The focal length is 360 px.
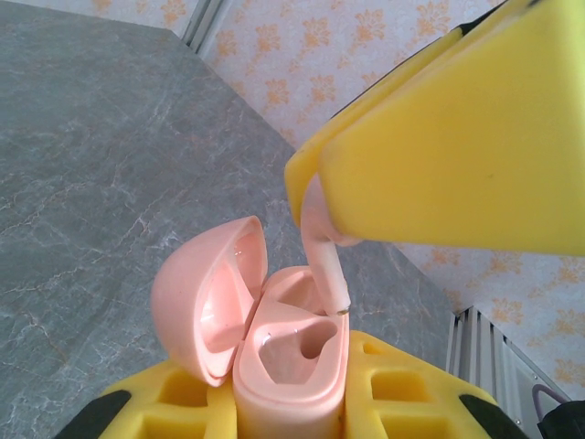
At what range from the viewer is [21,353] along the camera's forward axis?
21.2 centimetres

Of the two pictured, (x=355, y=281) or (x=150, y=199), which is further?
(x=355, y=281)

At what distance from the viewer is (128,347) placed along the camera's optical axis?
0.250 m

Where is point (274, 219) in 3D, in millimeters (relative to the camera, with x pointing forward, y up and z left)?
(459, 2, 17)

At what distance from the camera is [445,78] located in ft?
0.153

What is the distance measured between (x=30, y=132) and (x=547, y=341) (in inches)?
30.69

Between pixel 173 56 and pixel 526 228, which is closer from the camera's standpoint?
pixel 526 228

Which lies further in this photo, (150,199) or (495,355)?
(495,355)

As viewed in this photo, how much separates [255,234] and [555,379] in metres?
0.749

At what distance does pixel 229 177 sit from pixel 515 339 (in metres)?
0.564

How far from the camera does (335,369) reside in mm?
65

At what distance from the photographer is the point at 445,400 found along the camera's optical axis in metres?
0.060

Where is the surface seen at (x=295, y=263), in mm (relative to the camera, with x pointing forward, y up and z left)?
(423, -51, -9)

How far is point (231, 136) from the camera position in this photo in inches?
21.06

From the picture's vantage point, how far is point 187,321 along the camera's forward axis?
2.25 inches

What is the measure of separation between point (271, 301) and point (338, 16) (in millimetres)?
623

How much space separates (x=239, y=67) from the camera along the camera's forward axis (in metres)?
0.699

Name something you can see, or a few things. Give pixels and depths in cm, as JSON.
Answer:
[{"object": "pale pink stemmed earbud", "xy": [326, 261], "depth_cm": 7.4}]
